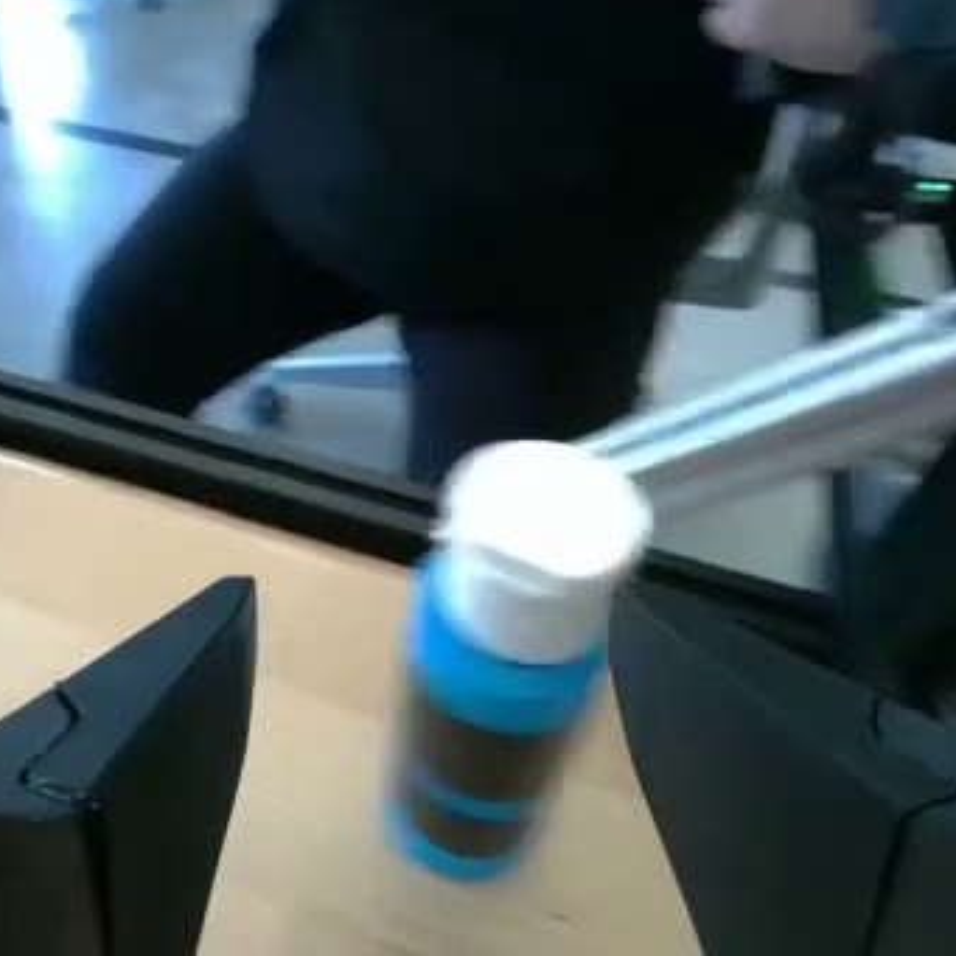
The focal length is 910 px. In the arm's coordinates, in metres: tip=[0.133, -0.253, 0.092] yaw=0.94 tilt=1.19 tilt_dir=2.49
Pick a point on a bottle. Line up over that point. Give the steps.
Bottle: at (494, 688)
Going straight down, the gripper lands at: (376, 946)
Offset right in the image ≈ 0.013 m
Offset up in the image ≈ 0.011 m
Image right, in the arm's axes = (cos(yaw), sin(yaw)) = (cos(0.94), sin(0.94)) = (0.590, 0.808)
Image up, in the arm's axes = (-sin(yaw), cos(yaw)) = (-0.808, 0.590)
Move = offset right × image right + offset up × image up = 0.013 × (0.590, 0.808) + 0.011 × (-0.808, 0.590) = (-0.001, 0.017) m
Target = tip + move = (0.133, -0.253) + (-0.001, 0.017) = (0.132, -0.236) m
Distance to move = √((-0.001)² + 0.017²) = 0.017 m
Lined up already (within 0.02 m)? 0.017 < 0.02, so yes
